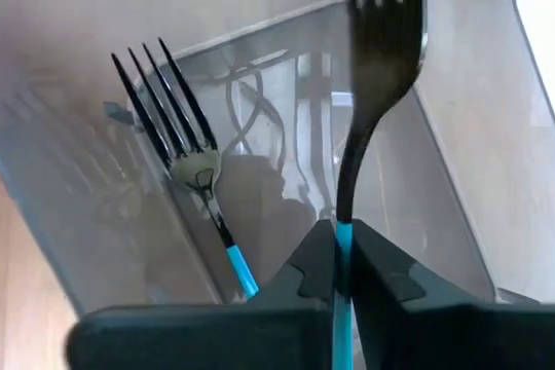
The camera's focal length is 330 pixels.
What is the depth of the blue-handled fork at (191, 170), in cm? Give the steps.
Physical size ≈ 2.0 cm
Opposite edges: (174, 179), (219, 157)
Apparent size = sqrt((219 - 174)^2 + (179 - 157)^2) = 50 px
Depth = focal length * physical size / apparent size = 330 * 2.0 / 50 = 13.2 cm
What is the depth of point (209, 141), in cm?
14.0
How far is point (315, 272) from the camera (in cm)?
7.0
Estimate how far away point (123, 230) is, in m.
0.13
